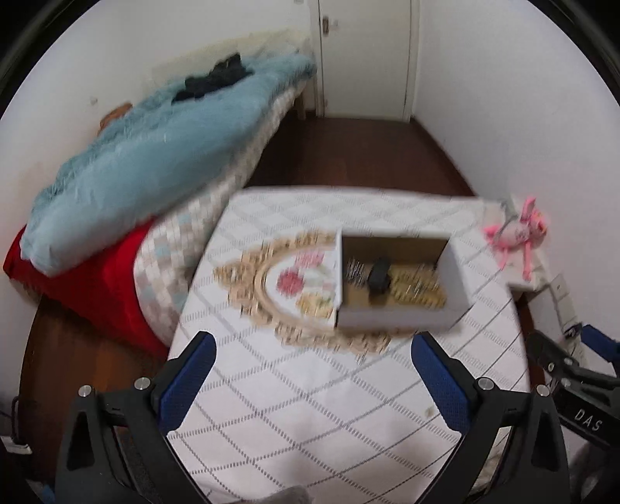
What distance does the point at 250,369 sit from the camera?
280mm

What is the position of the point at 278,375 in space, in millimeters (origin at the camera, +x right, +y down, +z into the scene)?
(-42, 142, 275)

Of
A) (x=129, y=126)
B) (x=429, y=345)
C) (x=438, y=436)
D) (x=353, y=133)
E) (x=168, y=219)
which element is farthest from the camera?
(x=353, y=133)

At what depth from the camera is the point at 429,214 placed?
1.442 feet

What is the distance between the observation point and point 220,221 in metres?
0.454

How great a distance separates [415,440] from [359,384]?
0.356ft

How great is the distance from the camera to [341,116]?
192.9 centimetres

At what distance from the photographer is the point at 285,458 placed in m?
0.208

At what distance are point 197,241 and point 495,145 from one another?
1.267 metres

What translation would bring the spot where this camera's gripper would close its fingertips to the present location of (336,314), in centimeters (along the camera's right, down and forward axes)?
(2.9, 2.4, 14.1)

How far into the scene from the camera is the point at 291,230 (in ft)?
1.393

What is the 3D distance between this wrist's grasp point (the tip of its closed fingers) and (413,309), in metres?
0.166

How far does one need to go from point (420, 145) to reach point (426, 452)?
1918 mm

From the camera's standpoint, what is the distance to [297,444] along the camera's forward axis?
8.65 inches

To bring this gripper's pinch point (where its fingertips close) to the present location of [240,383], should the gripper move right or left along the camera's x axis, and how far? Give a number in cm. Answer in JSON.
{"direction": "left", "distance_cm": 9.1}

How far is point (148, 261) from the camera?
0.358m

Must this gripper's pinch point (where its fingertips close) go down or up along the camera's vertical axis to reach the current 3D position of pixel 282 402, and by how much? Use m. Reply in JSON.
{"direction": "down", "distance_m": 0.134}

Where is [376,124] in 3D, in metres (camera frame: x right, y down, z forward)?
(0.580, -1.250, 1.818)

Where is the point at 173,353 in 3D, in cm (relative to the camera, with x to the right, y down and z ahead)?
(-20.4, 13.2, 29.0)

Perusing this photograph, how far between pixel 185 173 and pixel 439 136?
5.645ft

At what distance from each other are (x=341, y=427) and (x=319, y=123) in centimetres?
214.8

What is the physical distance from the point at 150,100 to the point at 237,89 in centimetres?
107.7

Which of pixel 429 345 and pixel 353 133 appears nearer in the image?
pixel 429 345

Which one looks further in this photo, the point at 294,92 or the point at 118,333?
the point at 294,92

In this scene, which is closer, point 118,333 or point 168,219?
point 168,219

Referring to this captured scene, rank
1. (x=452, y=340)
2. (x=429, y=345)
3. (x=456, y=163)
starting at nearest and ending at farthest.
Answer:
(x=429, y=345) → (x=452, y=340) → (x=456, y=163)

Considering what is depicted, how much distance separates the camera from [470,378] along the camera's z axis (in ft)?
0.215
